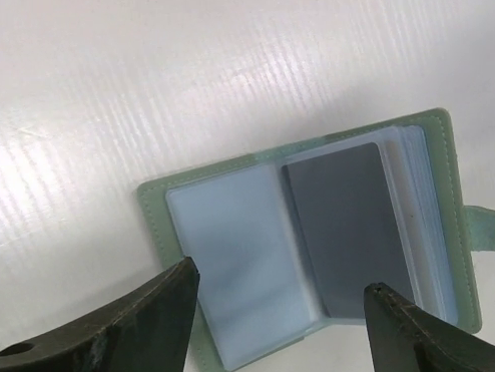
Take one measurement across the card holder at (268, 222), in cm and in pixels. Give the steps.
Actual size ≈ 10.2 cm
Opposite edges: (291, 145), (325, 325)
Size in pixels = √((325 - 291)² + (325 - 145)²) = 183 px
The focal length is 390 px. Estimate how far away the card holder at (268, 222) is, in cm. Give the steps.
Distance from the camera = focal length × actual size / size in pixels = 390 × 10.2 / 183 = 21.7 cm
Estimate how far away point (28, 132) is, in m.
0.16
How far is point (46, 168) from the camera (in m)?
0.16
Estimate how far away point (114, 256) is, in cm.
17.8
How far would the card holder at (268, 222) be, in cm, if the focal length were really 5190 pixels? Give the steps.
Distance from the camera = focal length × actual size / size in pixels = 5190 × 10.2 / 183 = 289.3 cm
